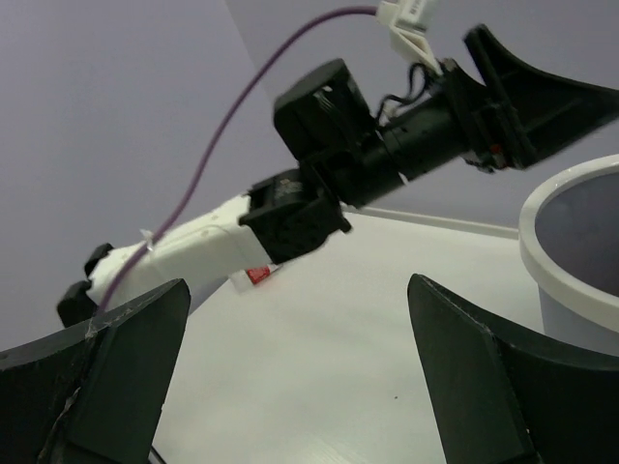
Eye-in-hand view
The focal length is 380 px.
Question: Tell me which of the spot at pixel [116, 408] and the spot at pixel [537, 28] sits nearer to the lens.
Answer: the spot at pixel [116, 408]

Question: Tell me which of the spot at pixel [376, 333] and the spot at pixel [196, 253] sits nearer to the lens.
Answer: the spot at pixel [196, 253]

Question: Tell me which of the spot at pixel [316, 433] and the spot at pixel [150, 165] sits nearer to the lens.
Answer: the spot at pixel [316, 433]

Question: How far does the camera sit from the spot at pixel [70, 336]?
Answer: about 3.5 in

